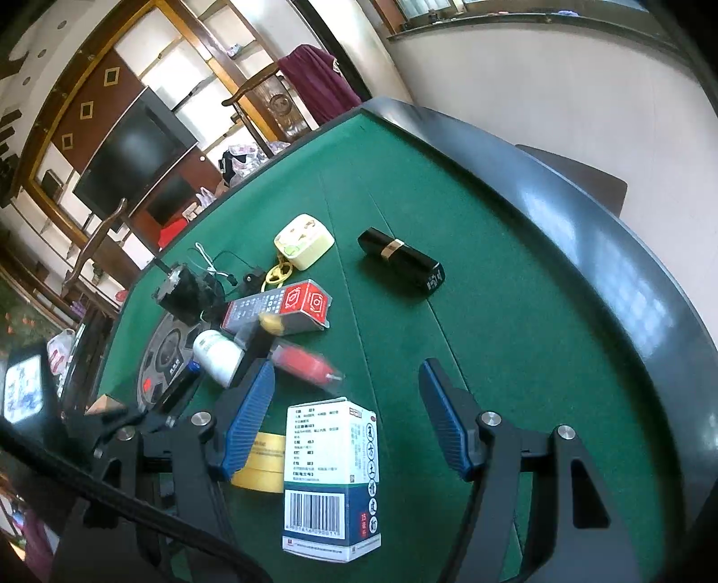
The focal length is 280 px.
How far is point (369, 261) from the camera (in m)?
0.21
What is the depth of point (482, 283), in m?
0.15
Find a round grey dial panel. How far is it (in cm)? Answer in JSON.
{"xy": [161, 358], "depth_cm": 29.8}
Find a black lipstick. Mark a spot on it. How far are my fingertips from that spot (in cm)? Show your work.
Where the fingertips would meet: at (347, 373), depth ~ 12.9 cm
Black lipstick: at (401, 263), depth ~ 17.5 cm
Ahead = object depth - fingertip depth = 17.5 - 12.9 = 4.6 cm
Right of the fingertips ~ 3.5 cm
Down from the fingertips ~ -5.8 cm
Distance = sqrt(ahead**2 + right**2 + down**2) = sqrt(4.6**2 + 3.5**2 + (-5.8)**2) = 8.2 cm
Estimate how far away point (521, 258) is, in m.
0.14
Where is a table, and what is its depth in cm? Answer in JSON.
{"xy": [515, 314], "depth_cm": 12.8}
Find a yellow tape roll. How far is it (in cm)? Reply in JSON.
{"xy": [263, 462], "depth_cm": 11.5}
